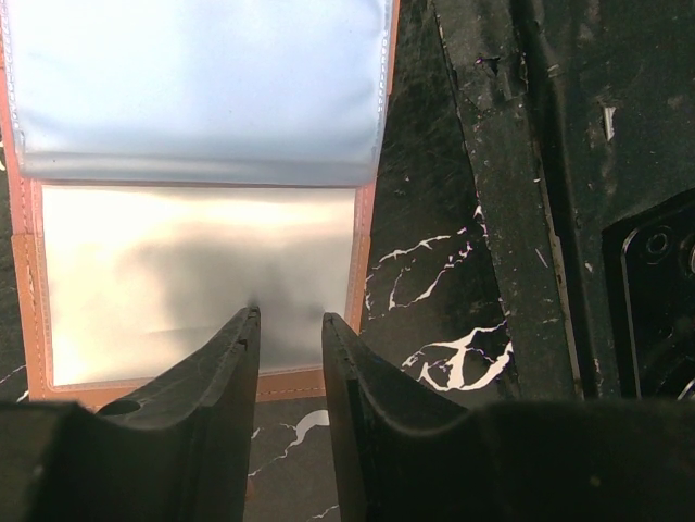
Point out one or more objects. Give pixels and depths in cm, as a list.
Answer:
- open card holder [198, 163]: 12.2 cm

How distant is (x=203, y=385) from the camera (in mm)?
83

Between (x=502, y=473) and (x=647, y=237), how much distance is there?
0.193m

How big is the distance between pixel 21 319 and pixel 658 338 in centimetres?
24.2

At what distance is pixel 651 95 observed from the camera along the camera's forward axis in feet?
0.571

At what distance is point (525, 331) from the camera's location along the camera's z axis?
0.623 ft

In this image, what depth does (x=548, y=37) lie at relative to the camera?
0.521 feet

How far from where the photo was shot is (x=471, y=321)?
0.178 meters

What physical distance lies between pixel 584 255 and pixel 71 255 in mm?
181

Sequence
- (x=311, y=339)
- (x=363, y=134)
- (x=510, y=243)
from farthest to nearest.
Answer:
(x=510, y=243) → (x=311, y=339) → (x=363, y=134)

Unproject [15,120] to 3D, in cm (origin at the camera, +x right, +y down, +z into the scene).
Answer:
(-8.2, -3.5, 10.7)

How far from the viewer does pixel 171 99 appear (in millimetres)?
114

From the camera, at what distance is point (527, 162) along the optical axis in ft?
0.567

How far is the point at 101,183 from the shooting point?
120 mm

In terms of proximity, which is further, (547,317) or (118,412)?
(547,317)

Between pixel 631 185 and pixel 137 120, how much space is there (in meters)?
0.173

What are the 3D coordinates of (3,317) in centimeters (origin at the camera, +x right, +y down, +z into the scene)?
(-10.3, 1.7, 12.9)

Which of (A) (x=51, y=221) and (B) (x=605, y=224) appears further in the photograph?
(B) (x=605, y=224)
